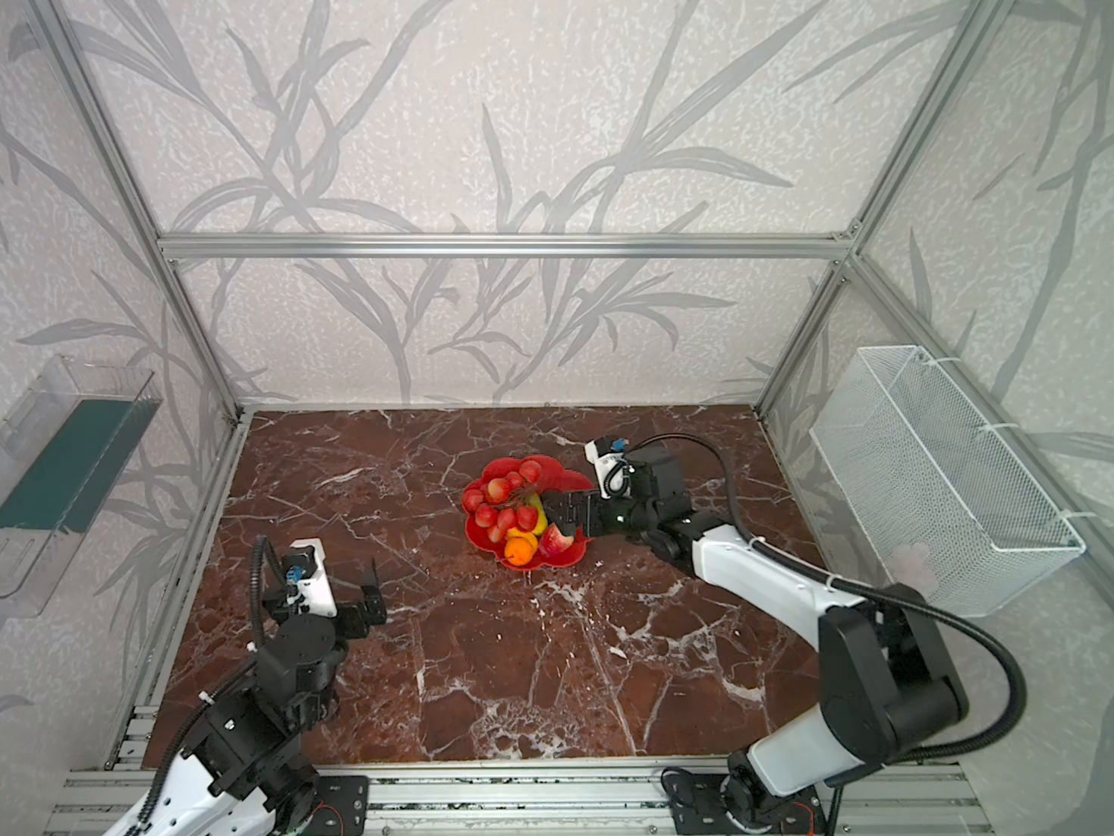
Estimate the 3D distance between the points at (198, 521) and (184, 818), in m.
0.706
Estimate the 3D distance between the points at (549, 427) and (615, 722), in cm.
59.8
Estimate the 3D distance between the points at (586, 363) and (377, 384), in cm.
45.8
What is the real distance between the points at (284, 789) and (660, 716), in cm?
53.2
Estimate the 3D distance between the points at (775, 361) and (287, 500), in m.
1.050
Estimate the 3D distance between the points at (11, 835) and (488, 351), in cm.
103.1
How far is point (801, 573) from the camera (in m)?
0.536
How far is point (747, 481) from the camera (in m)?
1.116
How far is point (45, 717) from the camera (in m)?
0.745
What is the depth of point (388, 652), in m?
0.894
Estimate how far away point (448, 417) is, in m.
1.231
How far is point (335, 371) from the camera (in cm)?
120.6
